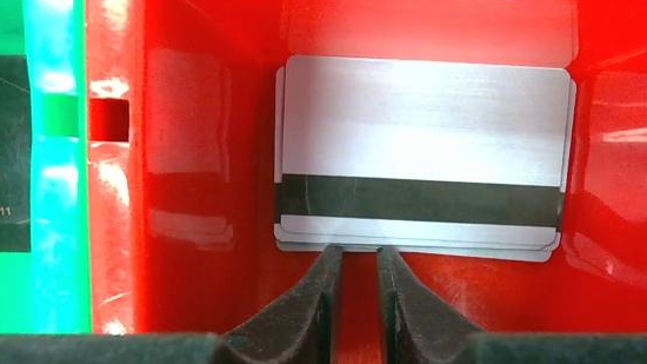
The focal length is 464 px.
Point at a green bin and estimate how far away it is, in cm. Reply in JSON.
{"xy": [52, 95], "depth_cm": 7.5}
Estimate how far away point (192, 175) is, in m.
0.095
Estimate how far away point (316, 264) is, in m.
0.125
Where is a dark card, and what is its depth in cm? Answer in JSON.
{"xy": [3, 154], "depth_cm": 14.8}
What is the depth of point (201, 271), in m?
0.102
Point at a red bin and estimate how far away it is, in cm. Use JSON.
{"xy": [638, 154], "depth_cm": 11.7}
